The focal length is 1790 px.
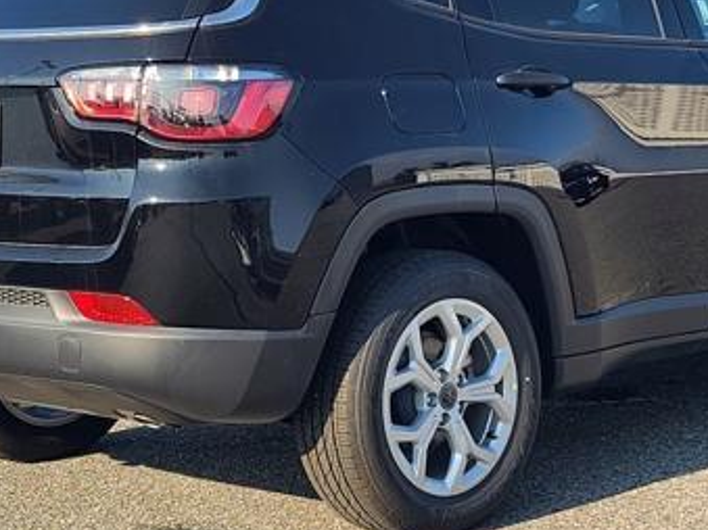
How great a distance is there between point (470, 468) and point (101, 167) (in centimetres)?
137

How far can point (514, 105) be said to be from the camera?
16.8 feet

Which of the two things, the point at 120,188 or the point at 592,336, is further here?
the point at 592,336

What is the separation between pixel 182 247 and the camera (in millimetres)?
4493

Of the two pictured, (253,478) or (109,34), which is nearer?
(109,34)

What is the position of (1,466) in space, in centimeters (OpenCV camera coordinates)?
(-116, 66, 599)

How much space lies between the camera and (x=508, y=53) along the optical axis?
5.16 m

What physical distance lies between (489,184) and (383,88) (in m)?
0.43

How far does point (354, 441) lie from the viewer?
4772mm

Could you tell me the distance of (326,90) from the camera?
4.66m

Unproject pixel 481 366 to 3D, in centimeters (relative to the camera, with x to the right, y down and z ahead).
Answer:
(37, 29, 514)

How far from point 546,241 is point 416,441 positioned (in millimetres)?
712

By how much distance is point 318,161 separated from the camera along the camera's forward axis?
4.61 m

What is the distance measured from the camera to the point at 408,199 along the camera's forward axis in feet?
15.8

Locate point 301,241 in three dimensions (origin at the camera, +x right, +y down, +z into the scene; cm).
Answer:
(-13, -6, 461)

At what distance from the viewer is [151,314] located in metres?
4.55

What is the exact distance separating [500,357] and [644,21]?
1275mm

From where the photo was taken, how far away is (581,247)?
5.26 m

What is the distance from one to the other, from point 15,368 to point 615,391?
9.42 ft

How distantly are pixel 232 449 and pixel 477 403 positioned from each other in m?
1.27

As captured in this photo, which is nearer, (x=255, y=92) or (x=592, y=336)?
(x=255, y=92)
